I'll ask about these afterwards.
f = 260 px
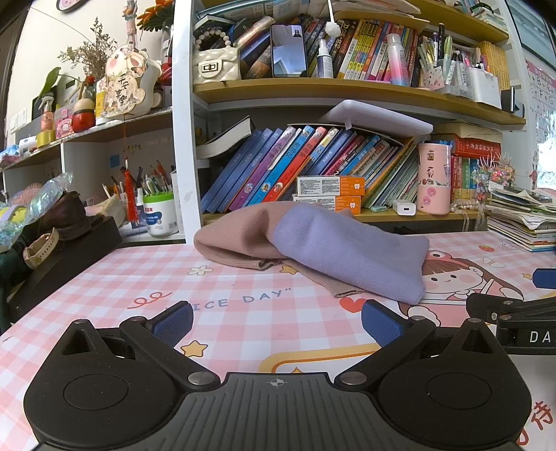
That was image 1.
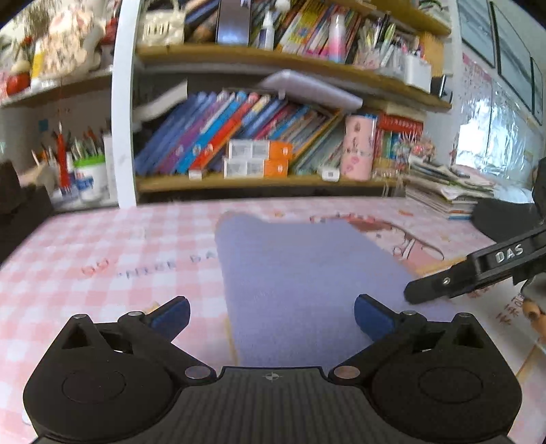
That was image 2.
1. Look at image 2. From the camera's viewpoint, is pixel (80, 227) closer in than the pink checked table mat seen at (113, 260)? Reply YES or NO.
NO.
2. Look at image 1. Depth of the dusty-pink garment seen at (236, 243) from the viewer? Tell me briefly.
36.8 centimeters, roughly.
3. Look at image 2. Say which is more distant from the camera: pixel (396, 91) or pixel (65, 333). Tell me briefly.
Pixel (396, 91).
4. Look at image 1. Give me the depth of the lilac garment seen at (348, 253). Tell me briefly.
Around 30.4 centimeters.
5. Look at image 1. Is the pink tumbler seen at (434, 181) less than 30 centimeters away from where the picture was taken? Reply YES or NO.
NO.
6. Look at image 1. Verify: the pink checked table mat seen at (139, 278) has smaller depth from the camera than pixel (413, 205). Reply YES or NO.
YES.
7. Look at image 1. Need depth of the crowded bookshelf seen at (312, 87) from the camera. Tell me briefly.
Close to 46.8 centimeters.
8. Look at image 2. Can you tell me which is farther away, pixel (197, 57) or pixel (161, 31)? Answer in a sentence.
Pixel (197, 57) is the more distant one.
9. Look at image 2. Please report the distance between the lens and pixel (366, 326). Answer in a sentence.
Its depth is about 12.1 centimeters.
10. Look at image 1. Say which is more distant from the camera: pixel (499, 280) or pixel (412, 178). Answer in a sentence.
Pixel (412, 178) is farther.
